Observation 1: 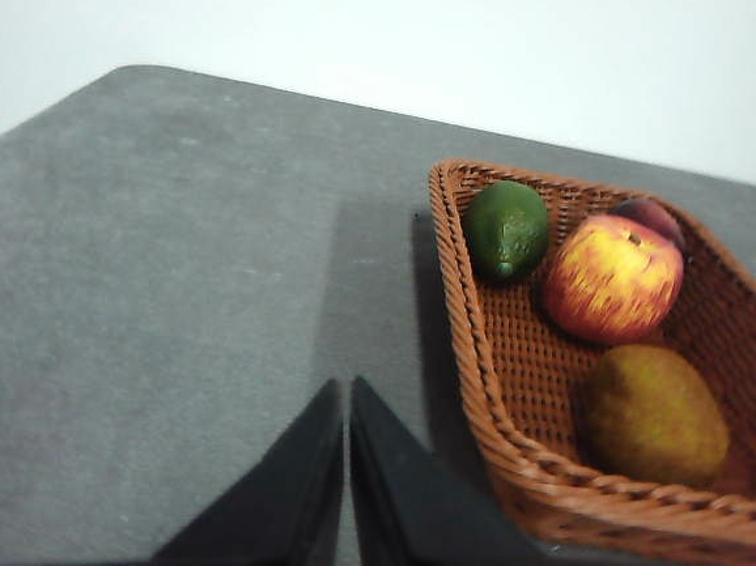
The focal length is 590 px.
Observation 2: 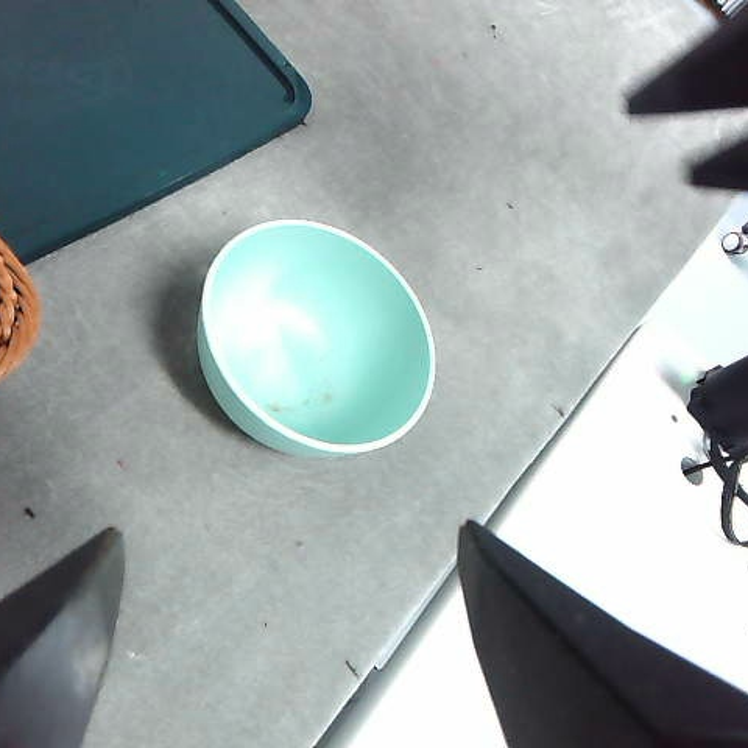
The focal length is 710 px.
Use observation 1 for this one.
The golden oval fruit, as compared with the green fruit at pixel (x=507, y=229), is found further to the right in the image.
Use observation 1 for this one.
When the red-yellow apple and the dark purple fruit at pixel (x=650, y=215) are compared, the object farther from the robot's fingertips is the dark purple fruit.
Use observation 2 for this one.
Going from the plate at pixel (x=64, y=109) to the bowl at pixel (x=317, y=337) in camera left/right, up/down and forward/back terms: 13.7 cm right, 12.3 cm down and 1.0 cm forward.
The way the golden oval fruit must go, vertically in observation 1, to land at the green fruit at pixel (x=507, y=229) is up.
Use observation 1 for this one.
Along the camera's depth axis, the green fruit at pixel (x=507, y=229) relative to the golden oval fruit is farther.
